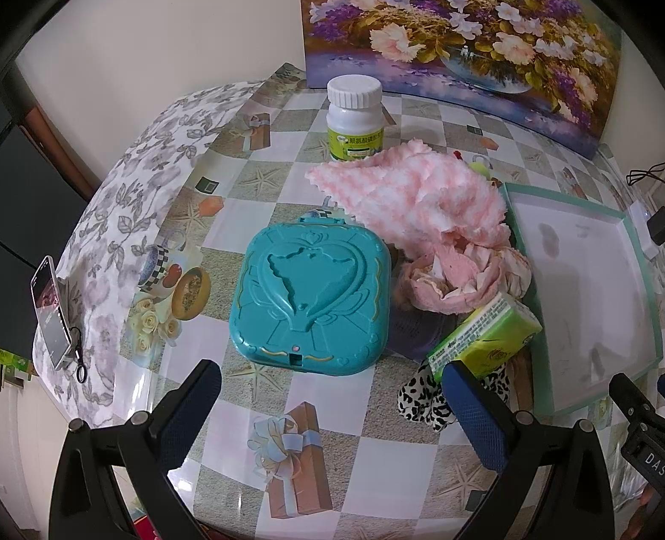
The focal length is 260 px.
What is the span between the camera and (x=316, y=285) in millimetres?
125

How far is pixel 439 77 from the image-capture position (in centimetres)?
32.0

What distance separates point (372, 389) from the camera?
181 mm

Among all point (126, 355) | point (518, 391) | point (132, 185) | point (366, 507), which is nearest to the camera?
point (366, 507)

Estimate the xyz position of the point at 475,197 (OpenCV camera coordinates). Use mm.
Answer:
(100, -52, 159)

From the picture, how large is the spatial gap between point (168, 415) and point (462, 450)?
0.660 feet

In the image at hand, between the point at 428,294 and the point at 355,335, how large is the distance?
5.3 centimetres

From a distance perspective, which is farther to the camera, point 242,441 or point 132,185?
point 132,185

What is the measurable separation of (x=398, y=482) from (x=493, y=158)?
0.381m

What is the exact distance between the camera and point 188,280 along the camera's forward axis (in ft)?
0.739

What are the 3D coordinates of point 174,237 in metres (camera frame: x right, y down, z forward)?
(-0.170, -0.037, 0.243)

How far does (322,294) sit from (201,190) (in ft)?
0.774

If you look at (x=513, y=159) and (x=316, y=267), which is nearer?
(x=316, y=267)

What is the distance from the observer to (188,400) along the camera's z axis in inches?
2.87

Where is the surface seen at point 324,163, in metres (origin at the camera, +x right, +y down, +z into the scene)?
(-0.008, -0.118, 0.272)

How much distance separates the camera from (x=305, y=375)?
0.190 m

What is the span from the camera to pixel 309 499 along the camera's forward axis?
0.459ft

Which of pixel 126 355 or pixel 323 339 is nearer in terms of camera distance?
pixel 323 339

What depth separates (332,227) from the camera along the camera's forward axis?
0.144 m

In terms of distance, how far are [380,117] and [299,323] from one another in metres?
0.213

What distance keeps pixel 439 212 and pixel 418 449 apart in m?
0.169

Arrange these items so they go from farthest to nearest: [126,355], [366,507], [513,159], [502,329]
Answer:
[513,159]
[126,355]
[366,507]
[502,329]

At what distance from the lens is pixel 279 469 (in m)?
0.154
